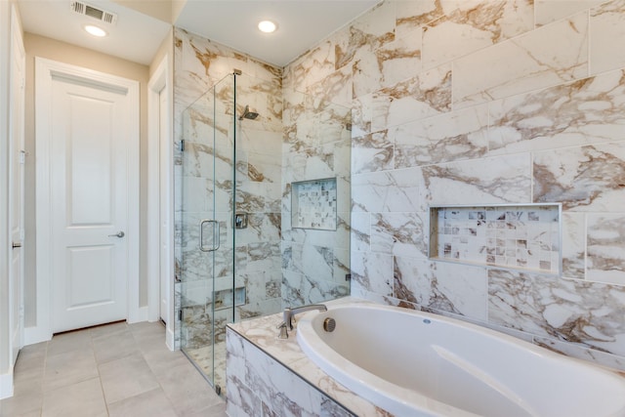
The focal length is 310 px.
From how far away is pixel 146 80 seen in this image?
3.05 meters

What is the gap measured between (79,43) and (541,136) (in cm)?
349

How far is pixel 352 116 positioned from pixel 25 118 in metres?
2.61

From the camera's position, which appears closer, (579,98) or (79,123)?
(579,98)

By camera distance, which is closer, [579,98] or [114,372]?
[579,98]

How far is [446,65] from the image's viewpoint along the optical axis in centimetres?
171

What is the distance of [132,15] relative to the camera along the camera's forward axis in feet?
7.41

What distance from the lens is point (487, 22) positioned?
5.09 feet

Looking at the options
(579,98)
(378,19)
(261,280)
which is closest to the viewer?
(579,98)

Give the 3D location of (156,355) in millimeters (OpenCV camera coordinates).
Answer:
(-1182, 1119, 2334)

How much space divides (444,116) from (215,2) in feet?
5.61

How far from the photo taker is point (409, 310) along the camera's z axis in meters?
1.81

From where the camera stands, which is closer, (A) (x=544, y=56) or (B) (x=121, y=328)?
(A) (x=544, y=56)

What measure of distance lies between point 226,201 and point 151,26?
5.09 ft

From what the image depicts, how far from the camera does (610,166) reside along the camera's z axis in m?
1.20

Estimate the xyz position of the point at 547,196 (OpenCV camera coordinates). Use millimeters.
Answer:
(1035, -52, 1355)

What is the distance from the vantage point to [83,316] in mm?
2807

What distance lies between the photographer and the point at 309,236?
2.60 metres

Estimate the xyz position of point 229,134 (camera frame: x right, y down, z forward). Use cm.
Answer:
(-56, -50, 209)

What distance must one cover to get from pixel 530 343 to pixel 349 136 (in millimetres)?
1609

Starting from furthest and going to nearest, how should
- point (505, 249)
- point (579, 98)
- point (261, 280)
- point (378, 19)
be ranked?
point (261, 280) → point (378, 19) → point (505, 249) → point (579, 98)

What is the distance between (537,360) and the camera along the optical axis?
124 cm

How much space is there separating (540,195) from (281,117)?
2.06m
